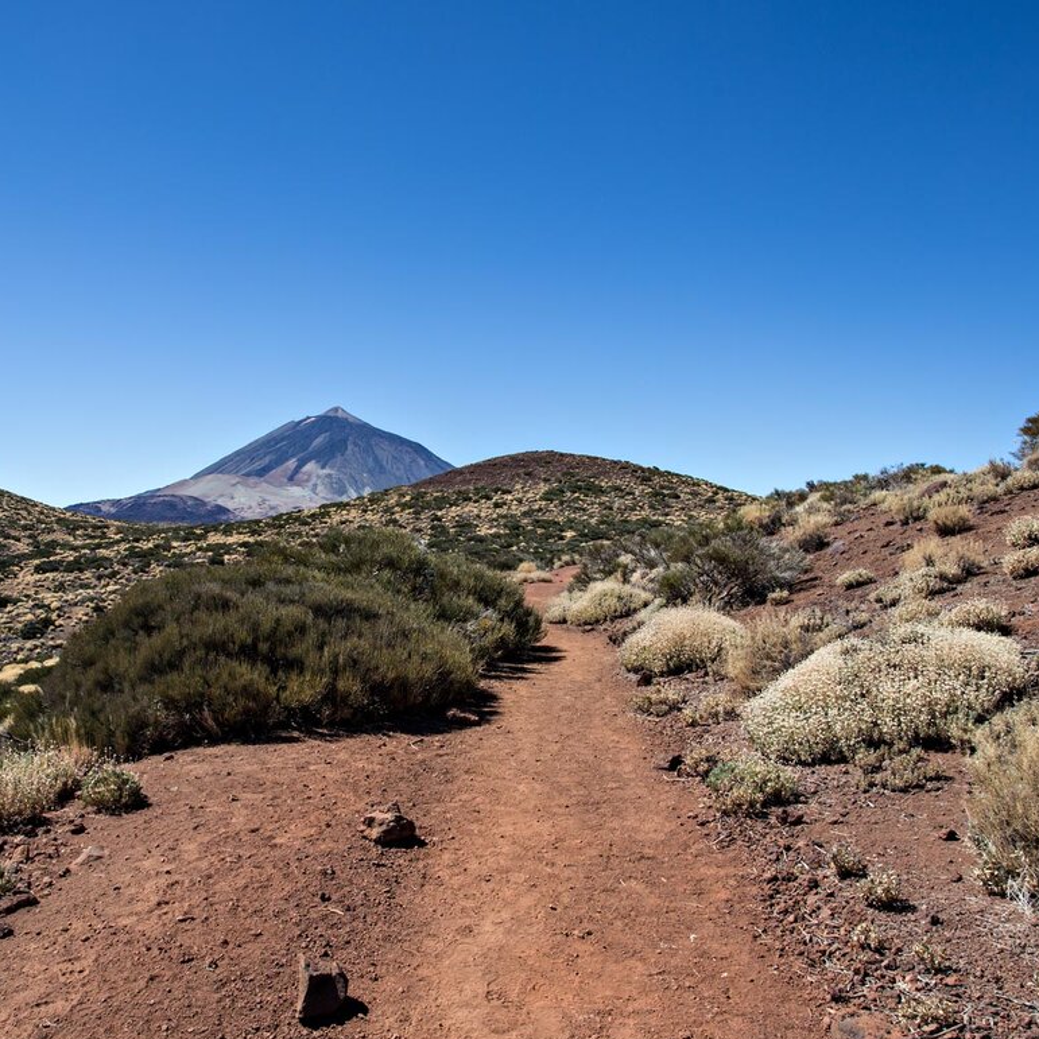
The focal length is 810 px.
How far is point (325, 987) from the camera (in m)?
3.93
